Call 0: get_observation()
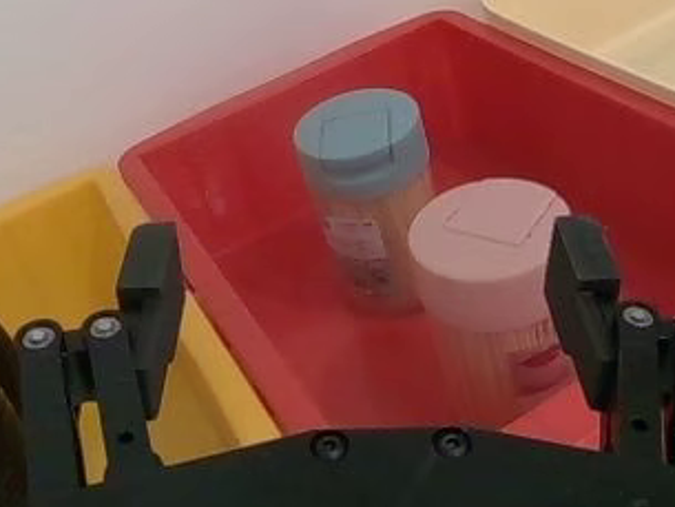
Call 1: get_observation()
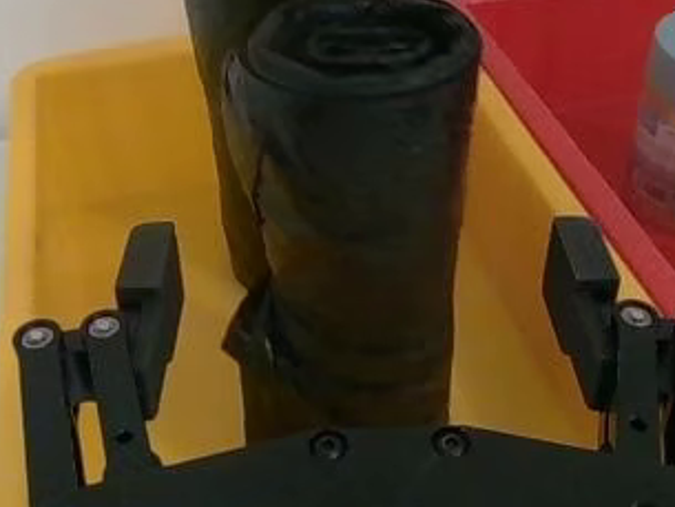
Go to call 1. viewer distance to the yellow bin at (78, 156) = 399 mm
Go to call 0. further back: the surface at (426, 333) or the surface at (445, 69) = the surface at (445, 69)
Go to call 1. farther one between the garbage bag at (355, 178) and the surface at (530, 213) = the surface at (530, 213)
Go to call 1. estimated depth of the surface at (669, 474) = 120 mm
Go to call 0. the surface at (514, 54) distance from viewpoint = 405 mm
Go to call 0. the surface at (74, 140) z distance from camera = 456 mm
